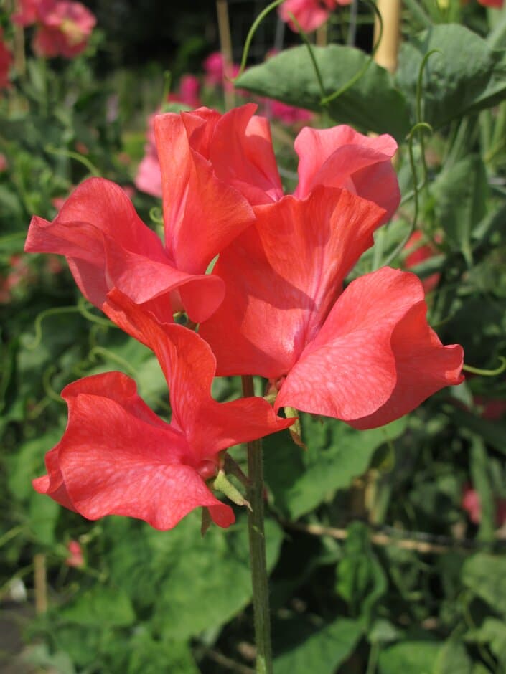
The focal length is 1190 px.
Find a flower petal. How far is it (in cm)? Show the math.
Position in the image: (286, 279)
Endpoints: (219, 373), (347, 191)
Apparent span = √((347 − 219)² + (373 − 191)²) = 223 px
Actual span ≈ 4.2 cm
Distance = focal length × actual span / apparent span = 1190 × 4.2 / 223 = 22.4 cm
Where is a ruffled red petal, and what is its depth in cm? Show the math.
Position in the image: (372, 355)
Endpoints: (275, 408), (425, 310)
Apparent span = √((425 − 275)² + (408 − 310)²) = 179 px
Actual span ≈ 3.2 cm
Distance = focal length × actual span / apparent span = 1190 × 3.2 / 179 = 21.3 cm
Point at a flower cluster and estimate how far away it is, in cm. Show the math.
Position in the image: (237, 308)
Endpoints: (68, 505), (387, 136)
Apparent span = √((387 − 68)² + (505 − 136)²) = 488 px
Actual span ≈ 9.0 cm
Distance = focal length × actual span / apparent span = 1190 × 9.0 / 488 = 21.9 cm
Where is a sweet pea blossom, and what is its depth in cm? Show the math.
Position in the image: (311, 302)
Endpoints: (301, 132), (352, 424)
Apparent span = √((352 − 301)² + (424 − 132)²) = 296 px
Actual span ≈ 5.6 cm
Distance = focal length × actual span / apparent span = 1190 × 5.6 / 296 = 22.5 cm
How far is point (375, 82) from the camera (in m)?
0.303
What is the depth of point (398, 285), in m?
0.212
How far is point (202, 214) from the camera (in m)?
0.219
